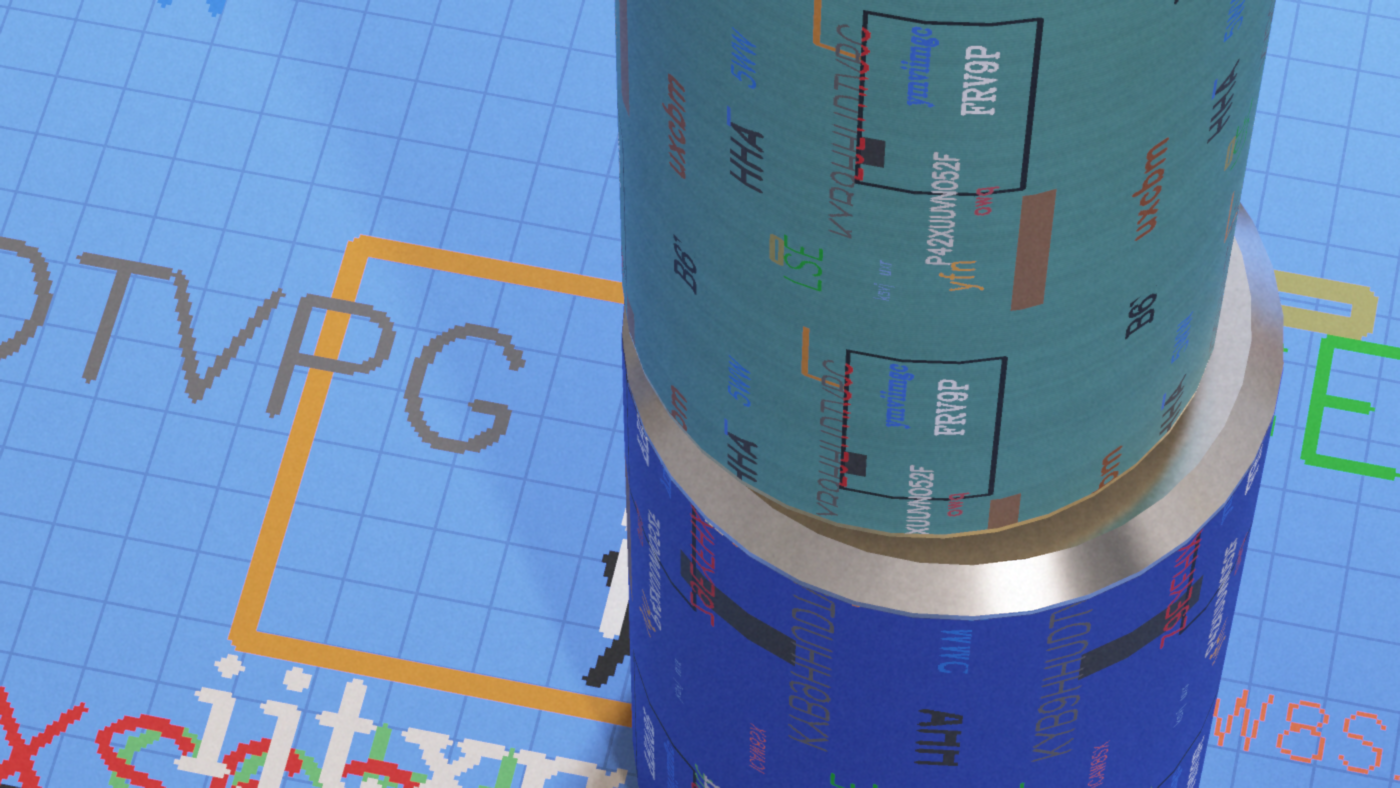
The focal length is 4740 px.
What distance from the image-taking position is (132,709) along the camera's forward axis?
2.048ft

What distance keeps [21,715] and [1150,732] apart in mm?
158

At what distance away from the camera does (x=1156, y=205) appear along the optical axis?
0.464 metres

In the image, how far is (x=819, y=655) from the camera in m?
0.526

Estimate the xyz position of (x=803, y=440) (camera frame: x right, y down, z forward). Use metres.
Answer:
(0.011, 0.005, 0.495)

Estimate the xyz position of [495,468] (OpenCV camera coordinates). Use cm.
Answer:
(-2.8, 1.0, 64.3)

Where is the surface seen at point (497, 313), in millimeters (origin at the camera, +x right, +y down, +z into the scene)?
(-28, -11, 656)

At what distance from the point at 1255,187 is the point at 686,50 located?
23.0 cm

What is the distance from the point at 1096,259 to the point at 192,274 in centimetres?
22.2

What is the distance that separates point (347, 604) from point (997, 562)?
0.146m

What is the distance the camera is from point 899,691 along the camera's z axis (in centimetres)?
52.7

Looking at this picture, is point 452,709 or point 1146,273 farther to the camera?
point 452,709

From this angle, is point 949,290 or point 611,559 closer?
point 949,290

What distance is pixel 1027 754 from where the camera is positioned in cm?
54.2

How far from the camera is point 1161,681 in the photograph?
544mm

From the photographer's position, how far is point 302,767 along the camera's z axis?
2.033 feet

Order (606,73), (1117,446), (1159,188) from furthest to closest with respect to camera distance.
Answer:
(606,73), (1117,446), (1159,188)

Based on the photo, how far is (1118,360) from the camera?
19.13 inches

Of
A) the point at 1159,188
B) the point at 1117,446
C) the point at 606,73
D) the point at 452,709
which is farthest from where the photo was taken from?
the point at 606,73

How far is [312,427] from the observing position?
64.6cm

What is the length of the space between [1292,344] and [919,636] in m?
0.153

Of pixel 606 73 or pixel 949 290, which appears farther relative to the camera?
pixel 606 73
